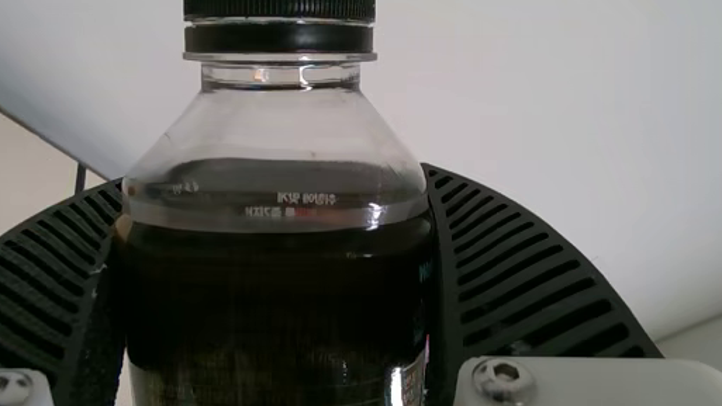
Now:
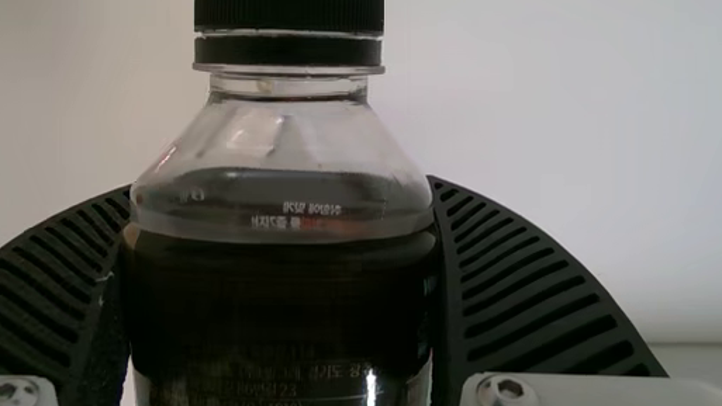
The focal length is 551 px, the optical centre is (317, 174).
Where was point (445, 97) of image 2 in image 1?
hidden
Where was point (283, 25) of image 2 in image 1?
moved
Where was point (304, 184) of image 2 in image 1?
moved
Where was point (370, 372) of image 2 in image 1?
moved
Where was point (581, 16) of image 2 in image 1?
[368, 73]
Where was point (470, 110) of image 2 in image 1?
hidden
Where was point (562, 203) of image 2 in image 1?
hidden
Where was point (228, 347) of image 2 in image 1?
on the gripper
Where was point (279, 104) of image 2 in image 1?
moved
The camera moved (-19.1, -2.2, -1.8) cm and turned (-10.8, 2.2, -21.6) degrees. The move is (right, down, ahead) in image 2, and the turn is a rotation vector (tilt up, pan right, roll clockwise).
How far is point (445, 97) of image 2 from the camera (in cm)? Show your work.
Same point in image 1: hidden, so can't triangulate
Depth: about 73.8 cm
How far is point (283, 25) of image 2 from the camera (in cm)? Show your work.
Same point in image 1: it moved, so can't triangulate
Depth: about 9.6 cm
